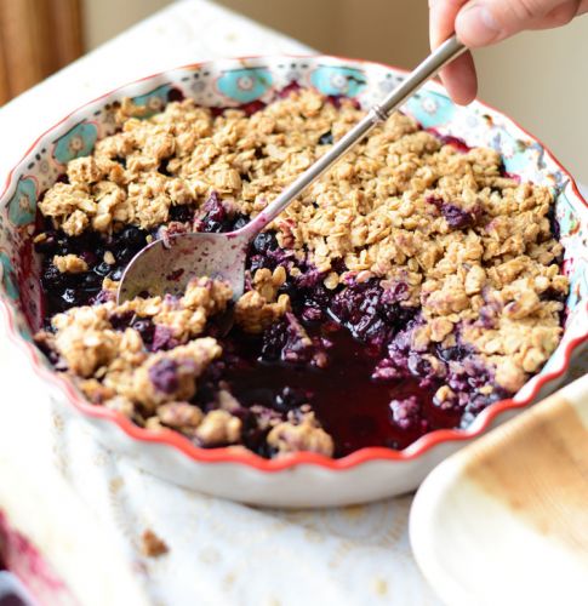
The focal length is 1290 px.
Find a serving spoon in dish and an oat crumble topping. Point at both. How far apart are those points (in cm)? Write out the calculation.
Serving spoon in dish: at (234, 245), depth ~ 54.6 cm
Oat crumble topping: at (326, 235), depth ~ 55.2 cm
Gap in the image plane ~ 3.9 cm
Depth gap = 55.2 - 54.6 = 0.6 cm
Straight-line distance = sqrt(gap in the image plane**2 + depth gap**2) = sqrt(3.9**2 + 0.6**2) = 3.9 cm
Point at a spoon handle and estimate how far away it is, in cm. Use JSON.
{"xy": [360, 130], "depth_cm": 53.6}
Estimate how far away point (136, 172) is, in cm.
57.4
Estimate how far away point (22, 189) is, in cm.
55.5
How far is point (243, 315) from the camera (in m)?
0.527
